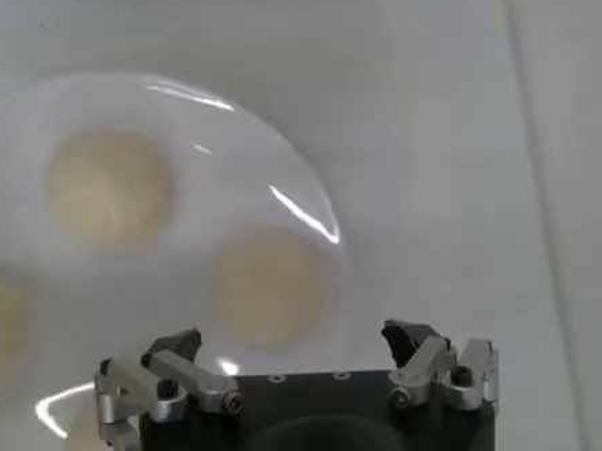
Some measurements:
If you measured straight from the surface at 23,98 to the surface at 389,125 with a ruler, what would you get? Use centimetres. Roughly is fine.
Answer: 29 centimetres
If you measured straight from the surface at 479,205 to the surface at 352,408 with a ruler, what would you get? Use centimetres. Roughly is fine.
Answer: 34 centimetres
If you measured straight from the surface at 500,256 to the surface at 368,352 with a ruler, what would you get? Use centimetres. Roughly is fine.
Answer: 17 centimetres
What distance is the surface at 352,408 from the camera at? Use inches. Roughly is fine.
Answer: Approximately 6 inches.
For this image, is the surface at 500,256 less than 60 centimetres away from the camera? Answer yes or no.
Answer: yes
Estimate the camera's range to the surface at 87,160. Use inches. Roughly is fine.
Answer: About 12 inches from the camera.
